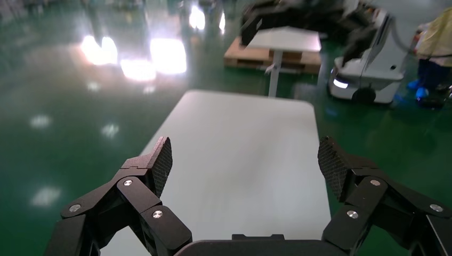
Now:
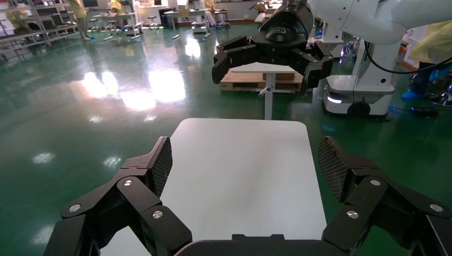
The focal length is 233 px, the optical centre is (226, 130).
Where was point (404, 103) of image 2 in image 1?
[409, 92]
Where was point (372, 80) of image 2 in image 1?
[381, 66]
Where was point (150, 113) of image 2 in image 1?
[150, 84]
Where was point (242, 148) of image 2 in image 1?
[246, 126]
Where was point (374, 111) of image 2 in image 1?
[380, 99]
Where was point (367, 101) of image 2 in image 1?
[373, 87]
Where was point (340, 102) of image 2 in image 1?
[346, 86]
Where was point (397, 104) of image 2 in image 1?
[402, 93]
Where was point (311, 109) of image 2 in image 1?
[315, 92]
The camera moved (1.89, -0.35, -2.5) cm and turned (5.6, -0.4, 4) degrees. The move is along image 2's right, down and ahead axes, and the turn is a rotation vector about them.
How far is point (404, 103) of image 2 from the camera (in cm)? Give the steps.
Same point in image 1: (409, 92)
Lens distortion: small
With the camera's turn undone = (409, 92) rotated by (-5.6, 0.4, -4) degrees = (407, 102)
Shift in x = 407 − 404 = 3 px, too small to triangulate
Depth by eye ≈ 251.1 cm
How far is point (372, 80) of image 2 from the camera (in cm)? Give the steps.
Same point in image 1: (381, 66)
Lens distortion: small
With the camera's turn undone = (381, 66) rotated by (-5.6, 0.4, -4) degrees = (376, 79)
Shift in x = 376 − 372 = 4 px, too small to triangulate
Depth by eye ≈ 202.4 cm
